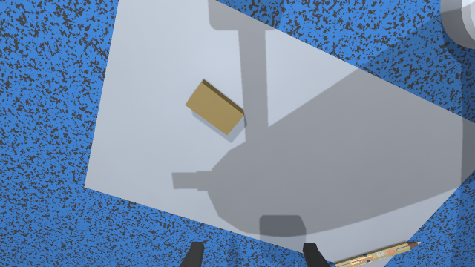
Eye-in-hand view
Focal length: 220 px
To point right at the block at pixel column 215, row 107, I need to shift 0.029m to the left and 0.070m up.
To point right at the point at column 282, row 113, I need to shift 0.031m to the right and 0.060m up.
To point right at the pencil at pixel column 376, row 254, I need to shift 0.157m to the right and 0.115m down.
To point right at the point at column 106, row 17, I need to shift 0.113m to the left and 0.139m up.
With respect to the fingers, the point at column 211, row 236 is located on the left.
